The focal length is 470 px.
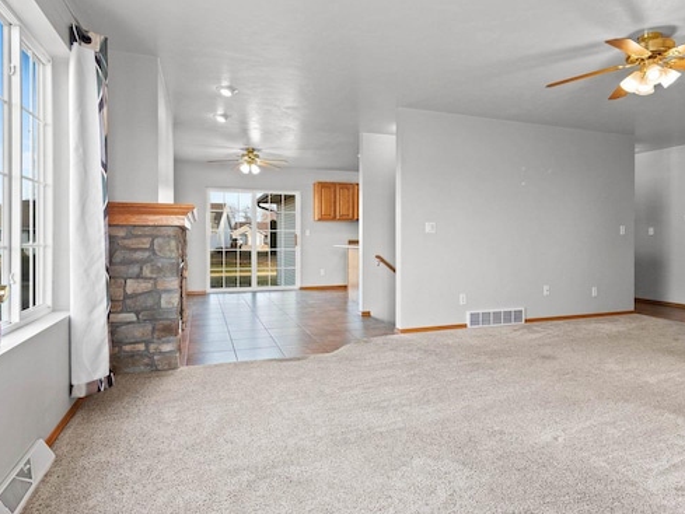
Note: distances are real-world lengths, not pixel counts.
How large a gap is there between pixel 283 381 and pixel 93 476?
149cm

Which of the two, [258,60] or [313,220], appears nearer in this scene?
[258,60]

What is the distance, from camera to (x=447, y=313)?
526 cm

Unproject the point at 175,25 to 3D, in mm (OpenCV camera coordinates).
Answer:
(-1089, -1517, 3074)

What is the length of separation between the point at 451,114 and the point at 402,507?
433cm

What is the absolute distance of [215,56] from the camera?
11.8 feet

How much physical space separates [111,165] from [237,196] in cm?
559

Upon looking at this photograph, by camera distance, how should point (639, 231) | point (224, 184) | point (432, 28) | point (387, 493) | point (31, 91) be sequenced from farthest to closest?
point (224, 184)
point (639, 231)
point (432, 28)
point (31, 91)
point (387, 493)

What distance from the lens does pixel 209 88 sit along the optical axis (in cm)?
439

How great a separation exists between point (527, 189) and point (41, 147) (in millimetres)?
4879

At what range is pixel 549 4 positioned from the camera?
2720 mm

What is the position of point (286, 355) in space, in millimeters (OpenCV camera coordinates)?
(-494, 868, 4235)

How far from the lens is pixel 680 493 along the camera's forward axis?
6.12 ft

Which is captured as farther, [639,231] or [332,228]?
[332,228]

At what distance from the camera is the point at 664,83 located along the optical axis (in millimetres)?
3034

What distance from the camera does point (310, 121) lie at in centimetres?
560

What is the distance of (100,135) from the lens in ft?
9.33

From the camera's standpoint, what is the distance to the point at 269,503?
73.6 inches

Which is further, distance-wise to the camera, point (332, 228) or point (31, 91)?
point (332, 228)

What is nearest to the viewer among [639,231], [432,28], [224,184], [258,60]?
[432,28]

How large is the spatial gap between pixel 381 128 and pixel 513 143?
5.29 ft

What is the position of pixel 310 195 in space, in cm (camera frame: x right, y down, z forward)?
(-64, -124, 940)

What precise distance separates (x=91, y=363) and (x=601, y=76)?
442cm
